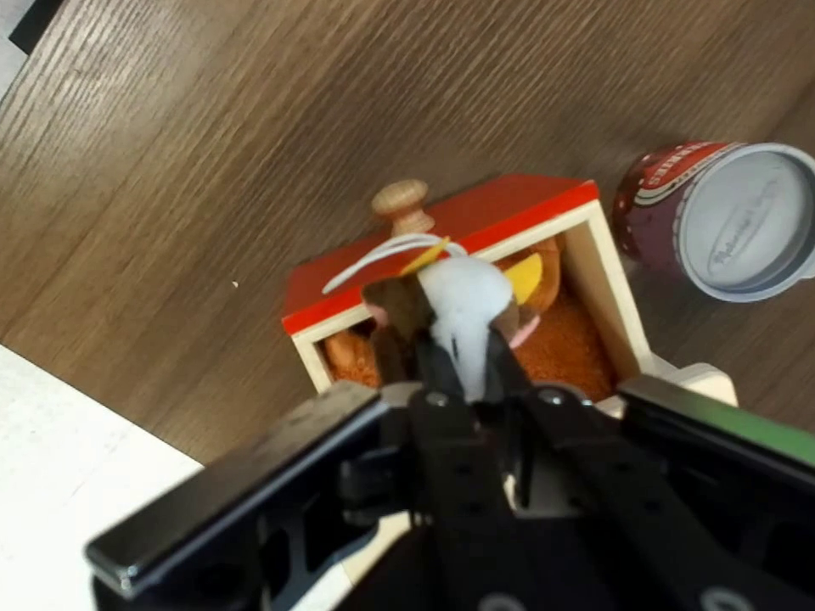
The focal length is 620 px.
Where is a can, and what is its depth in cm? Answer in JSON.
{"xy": [759, 223], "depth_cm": 26.2}
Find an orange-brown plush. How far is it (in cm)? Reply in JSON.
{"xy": [565, 355], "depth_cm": 24.3}
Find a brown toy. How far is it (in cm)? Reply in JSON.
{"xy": [403, 309], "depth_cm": 17.2}
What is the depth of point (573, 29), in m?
0.29
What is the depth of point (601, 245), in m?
0.21
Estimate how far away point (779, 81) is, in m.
0.30
